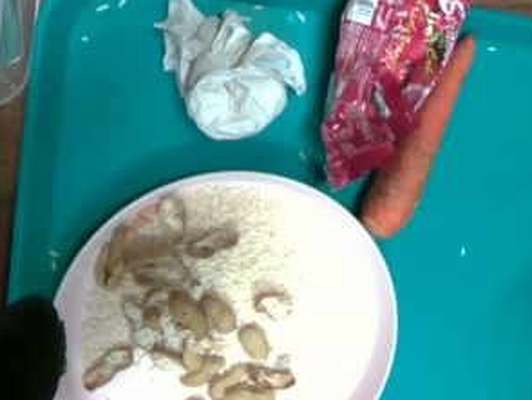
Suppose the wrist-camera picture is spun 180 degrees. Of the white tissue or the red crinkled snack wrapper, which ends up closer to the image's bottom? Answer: the red crinkled snack wrapper
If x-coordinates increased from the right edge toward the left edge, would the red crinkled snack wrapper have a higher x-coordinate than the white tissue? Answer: no
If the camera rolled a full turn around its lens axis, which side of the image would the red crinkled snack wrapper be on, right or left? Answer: right
